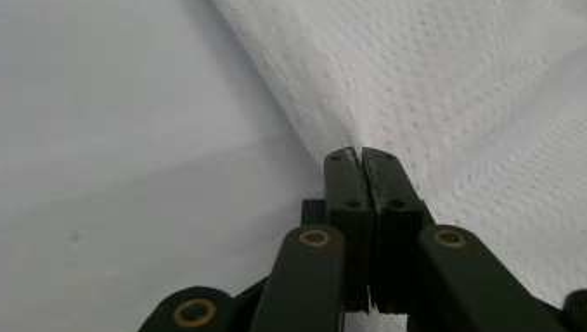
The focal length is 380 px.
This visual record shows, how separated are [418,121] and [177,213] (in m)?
0.10

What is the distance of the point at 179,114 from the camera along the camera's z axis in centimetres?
11.8

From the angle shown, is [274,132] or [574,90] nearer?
[274,132]

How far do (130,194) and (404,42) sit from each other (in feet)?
0.42

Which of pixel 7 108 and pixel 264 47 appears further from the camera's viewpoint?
pixel 264 47

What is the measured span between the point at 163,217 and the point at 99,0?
7.2cm

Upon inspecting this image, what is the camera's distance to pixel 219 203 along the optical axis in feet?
0.37

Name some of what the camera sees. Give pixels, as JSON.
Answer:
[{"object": "mesh", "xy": [489, 97]}]

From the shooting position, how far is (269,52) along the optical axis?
0.409ft

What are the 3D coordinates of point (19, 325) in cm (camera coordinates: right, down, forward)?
(-6.2, 3.6, 8.9)

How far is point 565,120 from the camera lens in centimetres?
19.5

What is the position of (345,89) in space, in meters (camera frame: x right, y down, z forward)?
(0.019, -0.028, 0.138)

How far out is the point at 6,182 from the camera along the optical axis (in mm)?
98

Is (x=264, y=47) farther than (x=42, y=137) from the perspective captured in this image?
Yes

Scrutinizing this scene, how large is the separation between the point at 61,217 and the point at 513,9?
0.23 metres

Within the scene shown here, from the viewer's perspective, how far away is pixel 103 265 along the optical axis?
0.10 metres

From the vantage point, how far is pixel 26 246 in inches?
3.72

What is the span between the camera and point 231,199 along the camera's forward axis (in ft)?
0.38
